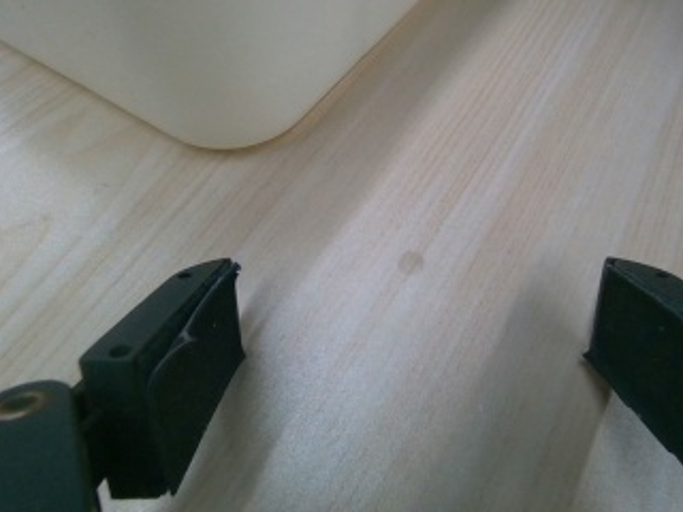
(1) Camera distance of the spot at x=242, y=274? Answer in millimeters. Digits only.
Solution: 114
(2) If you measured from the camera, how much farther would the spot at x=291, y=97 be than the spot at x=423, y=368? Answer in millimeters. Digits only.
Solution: 23
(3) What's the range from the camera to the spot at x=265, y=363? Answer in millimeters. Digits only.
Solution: 103
